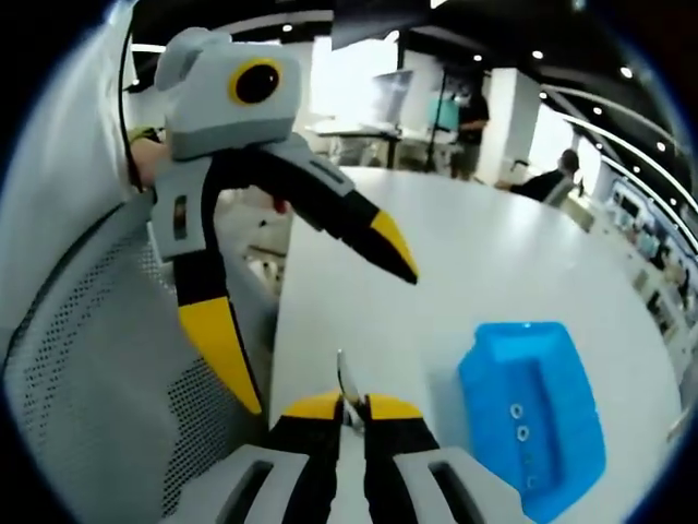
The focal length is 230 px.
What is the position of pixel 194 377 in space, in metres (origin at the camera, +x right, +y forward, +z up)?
(-0.132, 0.149, -0.082)

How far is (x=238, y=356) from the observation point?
87 mm

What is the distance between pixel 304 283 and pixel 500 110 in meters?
4.410

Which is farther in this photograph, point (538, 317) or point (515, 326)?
point (538, 317)

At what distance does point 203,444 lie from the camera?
11.7cm

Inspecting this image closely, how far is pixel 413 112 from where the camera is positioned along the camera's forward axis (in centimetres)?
308.5

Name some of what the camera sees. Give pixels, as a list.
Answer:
- tweezers (344,380)

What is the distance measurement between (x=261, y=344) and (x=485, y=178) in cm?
437.1

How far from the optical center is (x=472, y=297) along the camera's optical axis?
0.262 metres

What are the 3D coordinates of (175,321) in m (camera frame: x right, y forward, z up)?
(-0.144, 0.147, -0.034)

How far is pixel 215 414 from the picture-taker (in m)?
0.143

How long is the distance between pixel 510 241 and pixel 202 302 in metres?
0.508

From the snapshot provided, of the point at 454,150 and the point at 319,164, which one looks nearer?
the point at 319,164

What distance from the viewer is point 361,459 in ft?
0.421

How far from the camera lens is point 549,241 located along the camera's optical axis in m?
0.440

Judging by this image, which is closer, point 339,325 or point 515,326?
point 515,326

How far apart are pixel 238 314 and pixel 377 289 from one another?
0.494 ft

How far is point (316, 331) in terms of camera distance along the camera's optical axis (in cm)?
21.1
